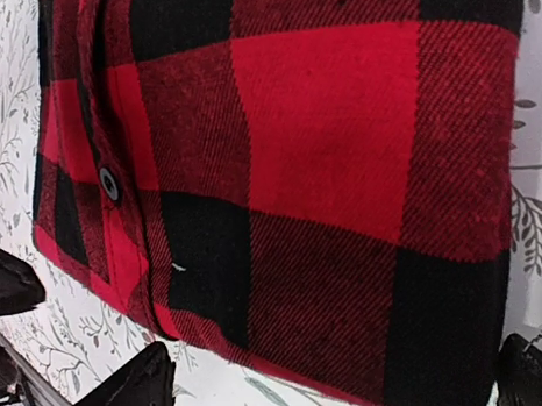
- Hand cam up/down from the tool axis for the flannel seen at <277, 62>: up
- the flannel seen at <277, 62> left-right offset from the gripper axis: 12 mm left
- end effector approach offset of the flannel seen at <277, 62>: 18 mm
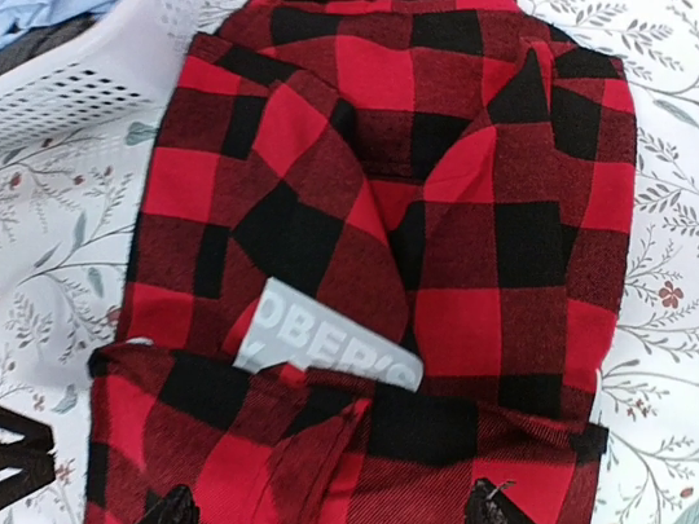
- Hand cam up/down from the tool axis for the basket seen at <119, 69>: up
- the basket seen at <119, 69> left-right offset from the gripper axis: 105 mm left
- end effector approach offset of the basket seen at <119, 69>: 156 mm
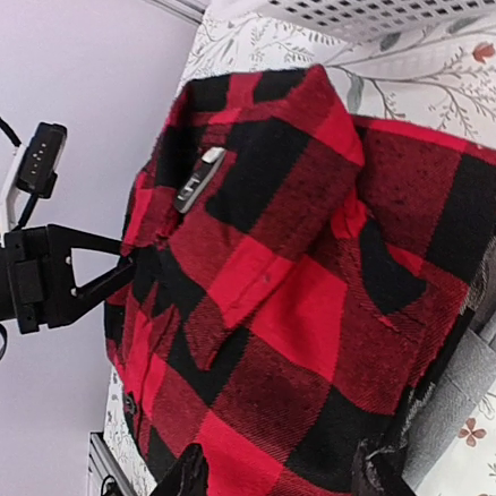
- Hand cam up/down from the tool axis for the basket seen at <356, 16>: up
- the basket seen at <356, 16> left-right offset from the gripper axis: 51 mm right
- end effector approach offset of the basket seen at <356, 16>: 186 mm
